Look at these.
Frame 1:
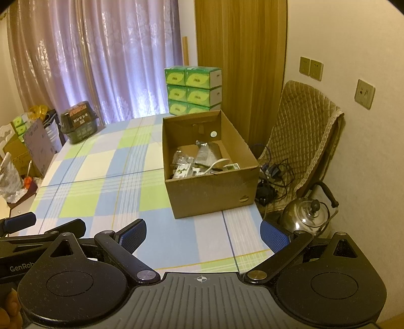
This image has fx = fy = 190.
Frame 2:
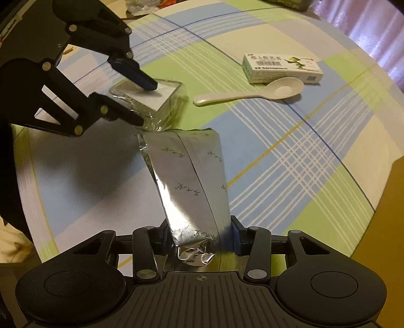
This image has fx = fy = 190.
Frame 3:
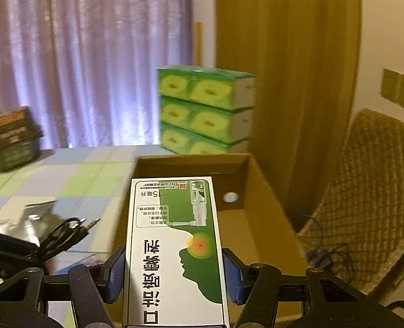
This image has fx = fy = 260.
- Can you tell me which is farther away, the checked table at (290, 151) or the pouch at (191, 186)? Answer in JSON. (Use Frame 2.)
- {"value": "checked table"}
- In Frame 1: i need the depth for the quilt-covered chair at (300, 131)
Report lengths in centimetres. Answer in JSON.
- {"value_cm": 78.7}
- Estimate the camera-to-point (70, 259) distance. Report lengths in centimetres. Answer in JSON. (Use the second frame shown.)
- {"value_cm": 5.5}
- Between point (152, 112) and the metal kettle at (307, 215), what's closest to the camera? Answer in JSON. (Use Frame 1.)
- {"value": "metal kettle at (307, 215)"}
